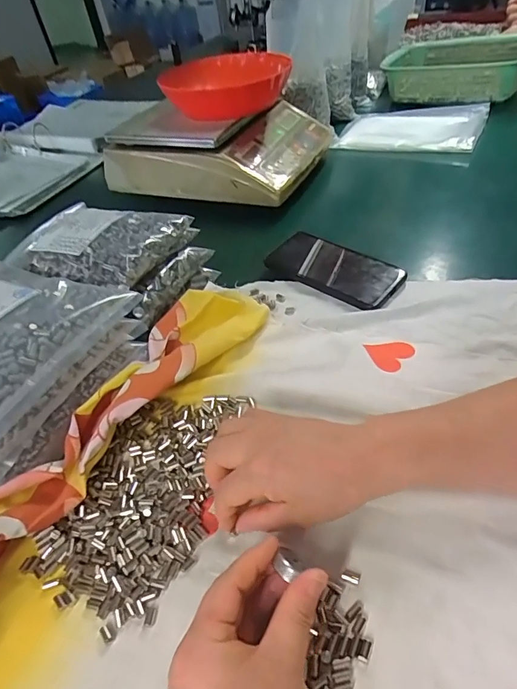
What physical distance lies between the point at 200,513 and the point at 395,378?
210mm

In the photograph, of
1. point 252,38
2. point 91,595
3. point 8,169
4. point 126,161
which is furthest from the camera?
point 252,38

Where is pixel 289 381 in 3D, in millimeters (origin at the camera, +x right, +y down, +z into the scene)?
(29, 34, 392)

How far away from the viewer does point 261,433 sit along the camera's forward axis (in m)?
0.28

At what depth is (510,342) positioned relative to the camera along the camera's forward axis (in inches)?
15.71

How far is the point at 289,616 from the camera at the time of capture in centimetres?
21.6

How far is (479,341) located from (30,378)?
1.293 ft

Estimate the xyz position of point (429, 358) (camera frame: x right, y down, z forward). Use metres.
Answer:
(0.163, 0.014, 0.401)

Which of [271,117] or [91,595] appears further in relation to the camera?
[271,117]

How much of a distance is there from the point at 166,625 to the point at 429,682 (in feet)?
0.53

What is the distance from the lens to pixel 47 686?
0.25 m

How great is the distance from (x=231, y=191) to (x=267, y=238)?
11.5cm

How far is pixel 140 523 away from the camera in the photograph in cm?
31.6

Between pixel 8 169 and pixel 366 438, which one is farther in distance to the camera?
pixel 8 169

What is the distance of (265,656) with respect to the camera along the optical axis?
201 millimetres

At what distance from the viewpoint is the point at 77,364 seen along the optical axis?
0.37 m

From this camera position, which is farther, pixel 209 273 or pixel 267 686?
pixel 209 273

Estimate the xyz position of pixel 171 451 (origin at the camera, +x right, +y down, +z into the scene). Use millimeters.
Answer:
(-74, 92, 361)

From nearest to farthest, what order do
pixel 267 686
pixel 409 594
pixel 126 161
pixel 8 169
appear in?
1. pixel 267 686
2. pixel 409 594
3. pixel 126 161
4. pixel 8 169

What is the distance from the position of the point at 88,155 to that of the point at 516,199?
2.658 feet

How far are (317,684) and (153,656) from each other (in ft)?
0.34

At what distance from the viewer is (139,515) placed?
1.057 ft

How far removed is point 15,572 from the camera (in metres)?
0.31
